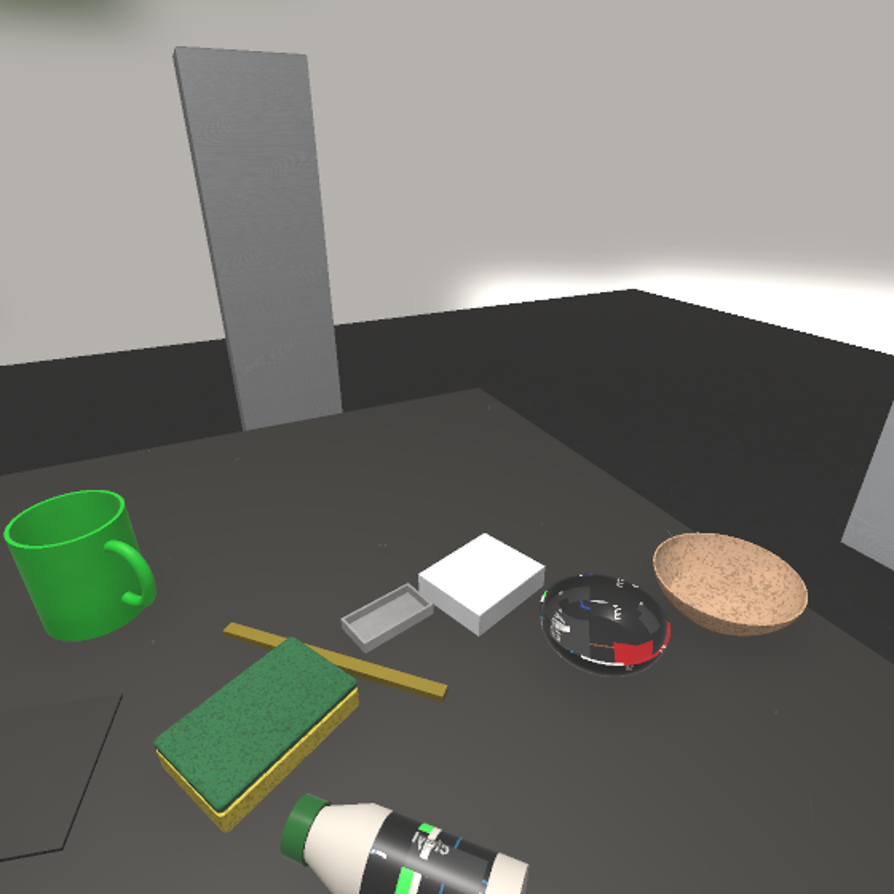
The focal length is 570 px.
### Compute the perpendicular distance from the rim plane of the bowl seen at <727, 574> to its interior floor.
2.8 cm

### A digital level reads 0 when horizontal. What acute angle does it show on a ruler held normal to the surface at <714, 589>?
90 degrees

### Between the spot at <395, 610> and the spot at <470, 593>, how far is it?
6.7 cm

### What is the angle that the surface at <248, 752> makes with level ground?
0 degrees

